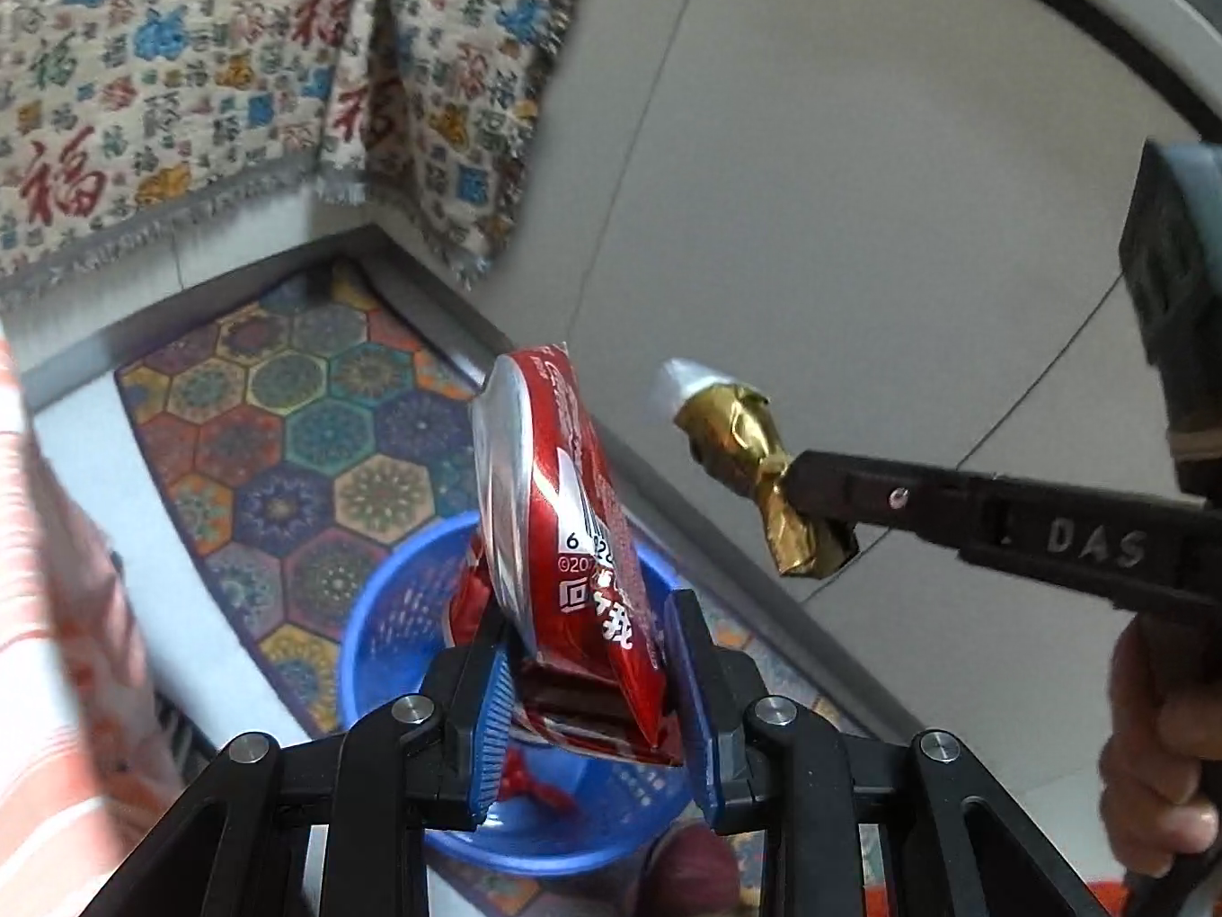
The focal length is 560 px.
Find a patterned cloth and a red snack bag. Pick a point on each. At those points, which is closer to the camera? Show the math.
Patterned cloth: pixel (237, 76), depth ≈ 45.8 cm
Red snack bag: pixel (562, 559), depth ≈ 8.6 cm
Depths: 8.6 < 45.8
Answer: red snack bag
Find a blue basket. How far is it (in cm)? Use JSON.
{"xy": [393, 632], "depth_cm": 38.0}
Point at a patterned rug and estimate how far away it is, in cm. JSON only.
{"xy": [303, 430], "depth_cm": 68.4}
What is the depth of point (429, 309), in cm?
85.4
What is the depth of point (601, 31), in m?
0.427
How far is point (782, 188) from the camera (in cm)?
40.9
